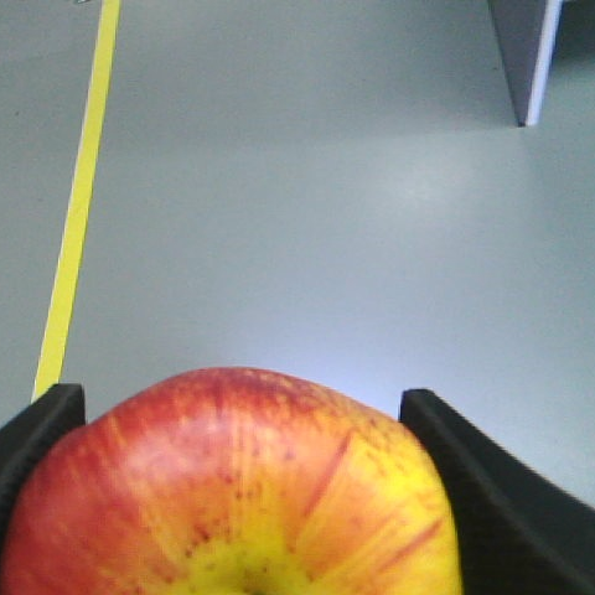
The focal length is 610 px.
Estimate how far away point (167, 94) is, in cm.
157.0
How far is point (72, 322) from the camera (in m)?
1.35
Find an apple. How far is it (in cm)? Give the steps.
Position in the image: (228, 480)
Opposite edges: (27, 481), (440, 481)
Span in the image = 440 − 27 = 413 px
Physical span ≈ 6.2 cm
Distance = focal length × physical span / span in the image = 610 × 6.2 / 413 = 9.2 cm
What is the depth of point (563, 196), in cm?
115.1
